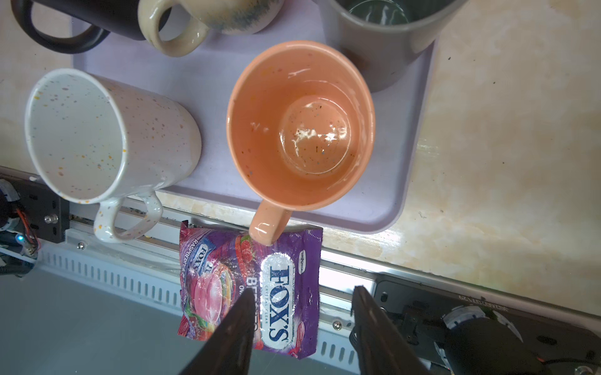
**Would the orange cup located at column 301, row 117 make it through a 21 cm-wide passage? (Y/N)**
Y

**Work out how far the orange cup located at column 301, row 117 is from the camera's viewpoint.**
197 mm

